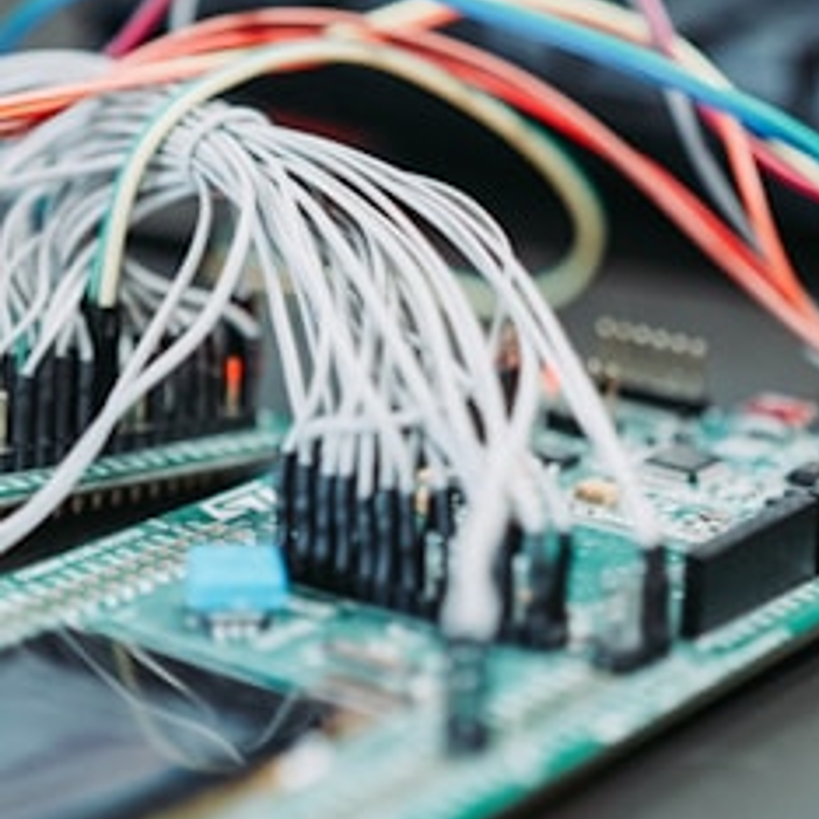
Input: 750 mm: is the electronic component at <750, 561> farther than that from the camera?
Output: no
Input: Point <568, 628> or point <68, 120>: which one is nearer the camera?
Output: point <568, 628>
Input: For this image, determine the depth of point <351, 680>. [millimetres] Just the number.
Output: 297
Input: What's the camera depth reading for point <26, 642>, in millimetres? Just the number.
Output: 305
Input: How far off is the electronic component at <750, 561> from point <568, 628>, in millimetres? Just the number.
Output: 19
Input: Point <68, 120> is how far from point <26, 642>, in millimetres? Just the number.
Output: 66
